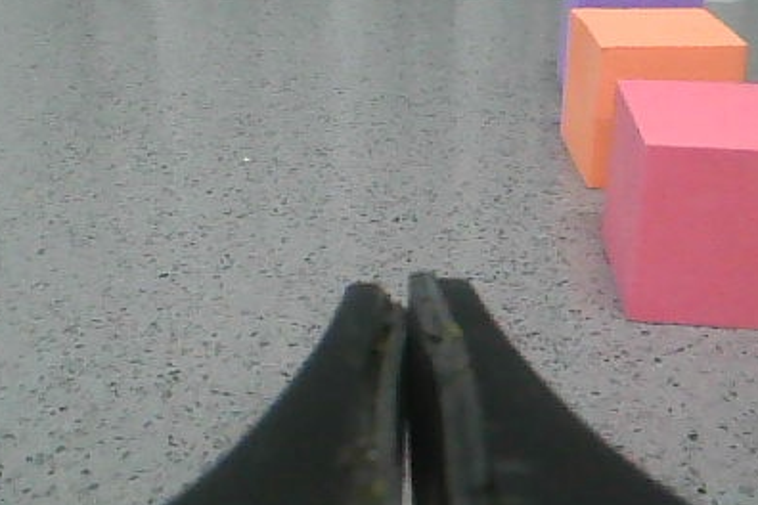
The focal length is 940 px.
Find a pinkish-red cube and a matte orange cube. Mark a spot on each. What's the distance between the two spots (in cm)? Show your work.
Pinkish-red cube: pixel (732, 173), depth: about 27.6 cm
Matte orange cube: pixel (684, 43), depth: about 37.1 cm
Offset across the image: about 4.9 cm
Depth offset = 37.1 - 27.6 = 9.5 cm
Distance = sqrt(offset across the image^2 + depth offset^2) = sqrt(4.9^2 + 9.5^2) = 10.7 cm
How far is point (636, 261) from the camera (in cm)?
29.0
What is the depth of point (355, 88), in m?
0.501
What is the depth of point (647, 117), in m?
0.296
